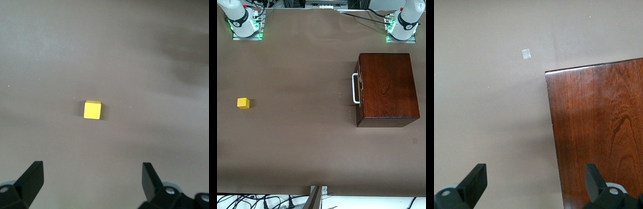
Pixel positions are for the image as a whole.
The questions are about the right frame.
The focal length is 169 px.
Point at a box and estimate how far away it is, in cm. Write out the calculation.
Position in the image: (615, 130)
Opposite edges: (607, 63), (625, 187)
Span in the image = √((625 - 607)² + (187 - 63)²) = 125 px
Actual span ≈ 27.8 cm
Depth = focal length × actual span / span in the image = 169 × 27.8 / 125 = 37.6 cm
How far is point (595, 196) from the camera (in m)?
0.120
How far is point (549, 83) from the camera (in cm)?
34.4
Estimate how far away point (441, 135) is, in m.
0.584
